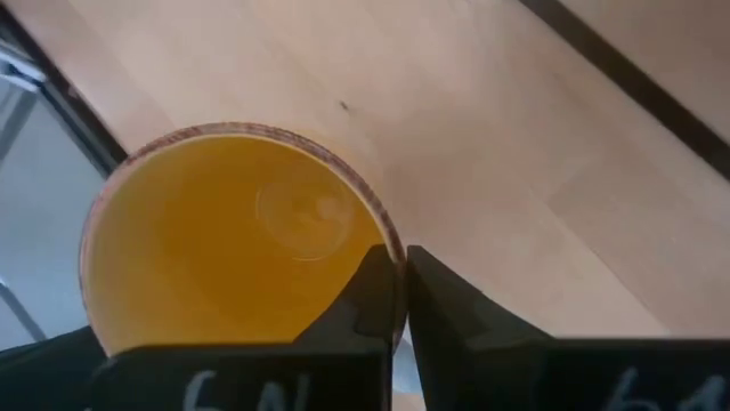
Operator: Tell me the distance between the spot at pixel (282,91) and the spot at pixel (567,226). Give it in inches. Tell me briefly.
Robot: Looks like 7.1 inches.
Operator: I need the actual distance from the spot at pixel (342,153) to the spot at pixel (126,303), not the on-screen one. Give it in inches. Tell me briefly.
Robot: Around 5.5 inches, point to point.
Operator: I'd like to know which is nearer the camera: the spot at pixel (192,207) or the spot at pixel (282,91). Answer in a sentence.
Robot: It's the spot at pixel (192,207).
